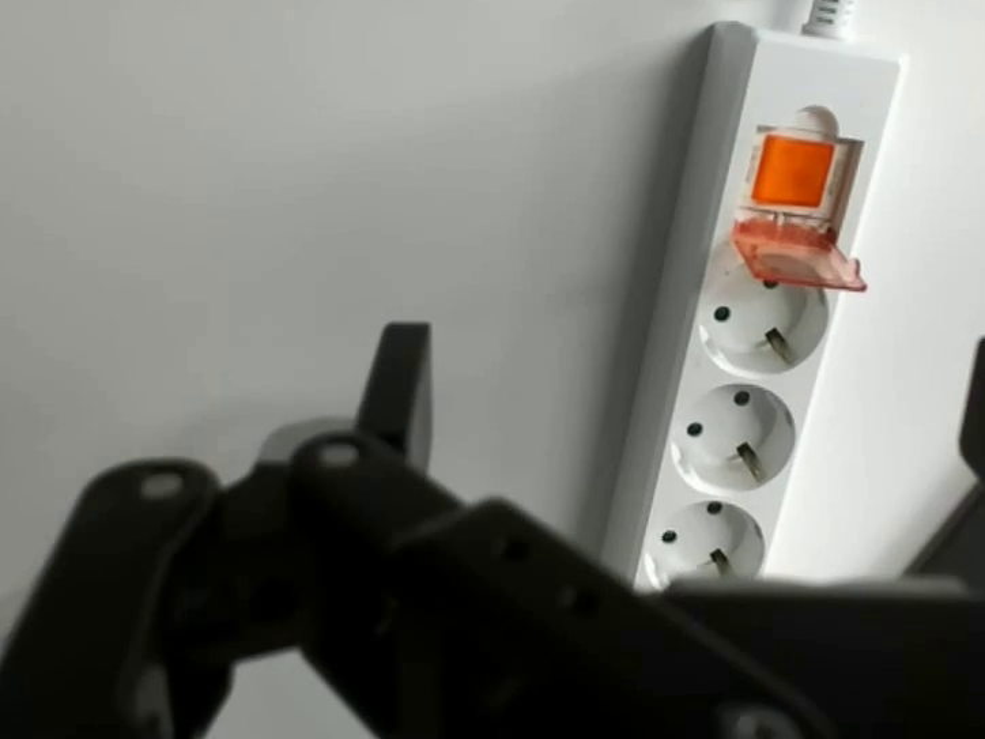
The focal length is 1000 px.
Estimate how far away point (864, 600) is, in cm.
9.5
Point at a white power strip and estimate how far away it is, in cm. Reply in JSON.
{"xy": [738, 339], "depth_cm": 32.3}
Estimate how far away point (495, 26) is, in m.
0.31
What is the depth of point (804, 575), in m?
0.38
